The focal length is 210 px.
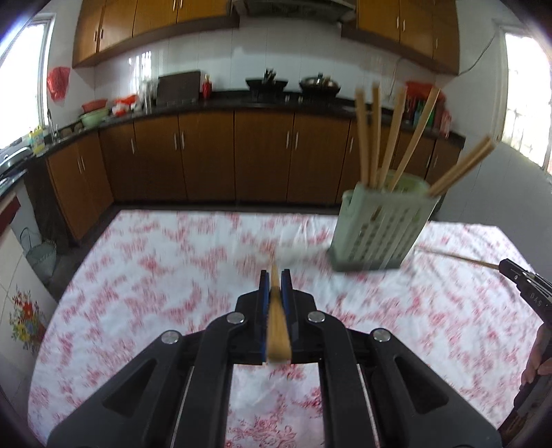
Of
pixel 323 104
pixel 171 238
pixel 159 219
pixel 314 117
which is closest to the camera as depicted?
pixel 171 238

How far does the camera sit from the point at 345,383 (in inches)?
1.80

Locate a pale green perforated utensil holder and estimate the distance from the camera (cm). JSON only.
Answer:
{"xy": [378, 227], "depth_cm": 25.2}

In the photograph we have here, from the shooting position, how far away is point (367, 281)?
29.0cm

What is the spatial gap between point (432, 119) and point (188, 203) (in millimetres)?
2311

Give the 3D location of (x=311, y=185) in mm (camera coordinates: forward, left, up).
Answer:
(1482, -261, 285)

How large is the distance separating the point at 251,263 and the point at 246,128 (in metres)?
1.149

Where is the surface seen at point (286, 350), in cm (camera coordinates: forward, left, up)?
(6.7, -0.4, -4.5)

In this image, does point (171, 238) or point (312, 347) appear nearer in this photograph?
point (312, 347)

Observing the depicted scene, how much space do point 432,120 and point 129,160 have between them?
8.675ft

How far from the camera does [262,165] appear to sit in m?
1.388

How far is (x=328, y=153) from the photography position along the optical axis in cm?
134.1

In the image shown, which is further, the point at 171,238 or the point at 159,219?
the point at 159,219

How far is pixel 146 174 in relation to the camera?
4.491ft

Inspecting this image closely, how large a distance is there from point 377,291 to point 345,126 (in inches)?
49.43

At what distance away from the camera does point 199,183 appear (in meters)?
1.442

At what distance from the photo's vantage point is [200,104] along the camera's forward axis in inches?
47.87

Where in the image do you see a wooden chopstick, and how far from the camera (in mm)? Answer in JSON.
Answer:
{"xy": [277, 324], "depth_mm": 82}

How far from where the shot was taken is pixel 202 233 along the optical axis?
1.166 feet
